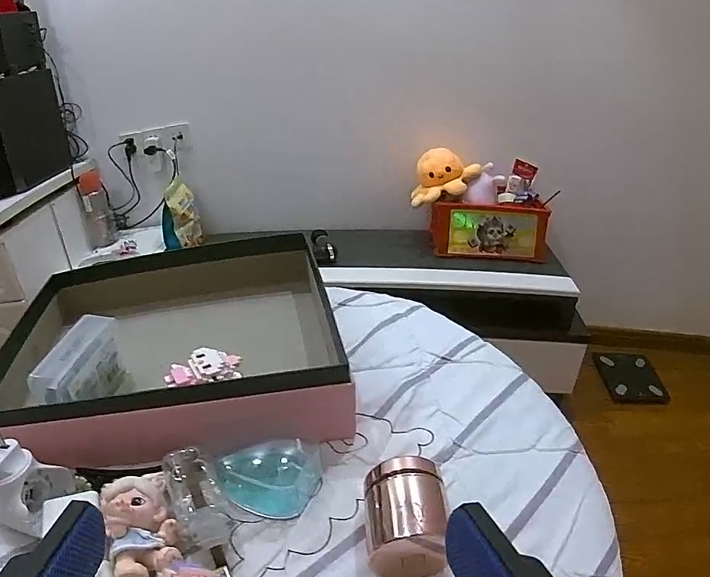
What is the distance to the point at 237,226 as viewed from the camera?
4.993 feet

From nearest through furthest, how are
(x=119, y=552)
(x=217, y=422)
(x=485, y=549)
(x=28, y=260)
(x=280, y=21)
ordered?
(x=485, y=549)
(x=119, y=552)
(x=217, y=422)
(x=28, y=260)
(x=280, y=21)

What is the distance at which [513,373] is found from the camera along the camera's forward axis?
1.190 ft

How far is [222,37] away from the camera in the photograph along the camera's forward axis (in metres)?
1.239

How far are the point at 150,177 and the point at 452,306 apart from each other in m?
1.027

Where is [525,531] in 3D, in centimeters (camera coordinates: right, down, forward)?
(10.3, 13.1, 23.2)

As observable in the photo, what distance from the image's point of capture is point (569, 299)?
117.7cm

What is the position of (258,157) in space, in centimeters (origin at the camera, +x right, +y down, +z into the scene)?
(-28.4, -41.5, 141.7)

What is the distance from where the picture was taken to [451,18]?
47.13 inches

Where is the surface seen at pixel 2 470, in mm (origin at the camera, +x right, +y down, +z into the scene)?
(-209, 102, 208)

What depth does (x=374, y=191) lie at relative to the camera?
145.4cm

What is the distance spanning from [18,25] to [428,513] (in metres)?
1.593

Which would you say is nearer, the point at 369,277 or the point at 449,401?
the point at 449,401

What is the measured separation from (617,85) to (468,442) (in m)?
1.436

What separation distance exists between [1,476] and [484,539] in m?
0.274

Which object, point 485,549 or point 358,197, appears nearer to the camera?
point 485,549

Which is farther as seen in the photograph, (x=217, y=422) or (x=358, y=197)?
(x=358, y=197)

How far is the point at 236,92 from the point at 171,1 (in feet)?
1.219

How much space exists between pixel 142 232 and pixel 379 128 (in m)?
0.837

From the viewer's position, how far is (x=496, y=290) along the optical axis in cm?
115.9

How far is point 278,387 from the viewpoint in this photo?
275 mm

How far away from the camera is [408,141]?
1378mm

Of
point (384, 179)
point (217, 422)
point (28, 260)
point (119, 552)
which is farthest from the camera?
point (384, 179)
